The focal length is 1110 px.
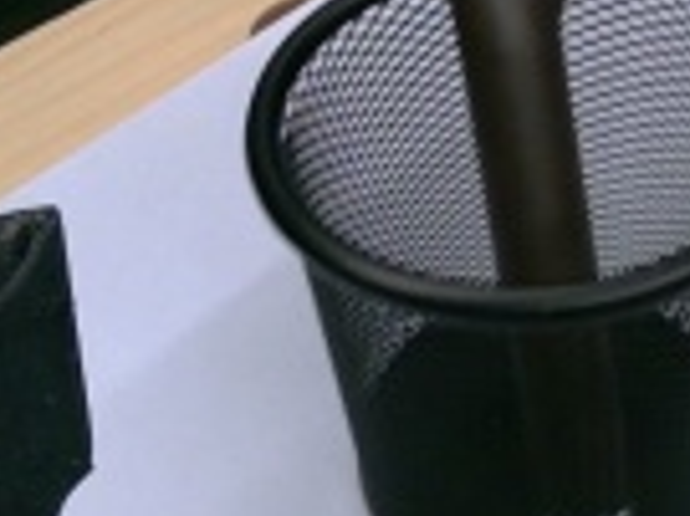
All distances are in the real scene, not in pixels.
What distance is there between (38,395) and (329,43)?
116mm

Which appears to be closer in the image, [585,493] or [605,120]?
[585,493]

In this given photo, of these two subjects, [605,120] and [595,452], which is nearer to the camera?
[595,452]

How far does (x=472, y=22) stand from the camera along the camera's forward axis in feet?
0.599

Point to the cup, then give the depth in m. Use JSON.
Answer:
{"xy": [539, 324], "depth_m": 0.144}

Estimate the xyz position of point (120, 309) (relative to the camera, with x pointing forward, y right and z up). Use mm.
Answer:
(295, -55, -13)

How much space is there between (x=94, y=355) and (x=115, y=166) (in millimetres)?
71

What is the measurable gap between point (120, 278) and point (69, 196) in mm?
39

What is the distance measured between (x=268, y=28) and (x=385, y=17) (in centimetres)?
20.4

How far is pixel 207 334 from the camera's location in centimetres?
28.5

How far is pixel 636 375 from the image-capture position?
0.536 ft

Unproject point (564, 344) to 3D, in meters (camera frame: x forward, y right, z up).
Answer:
(0.153, 0.031, -0.012)

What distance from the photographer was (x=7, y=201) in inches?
13.20

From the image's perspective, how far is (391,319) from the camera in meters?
0.161

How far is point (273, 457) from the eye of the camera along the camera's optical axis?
0.255m

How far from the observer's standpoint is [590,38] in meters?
0.209

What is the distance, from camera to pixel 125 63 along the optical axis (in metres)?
0.408
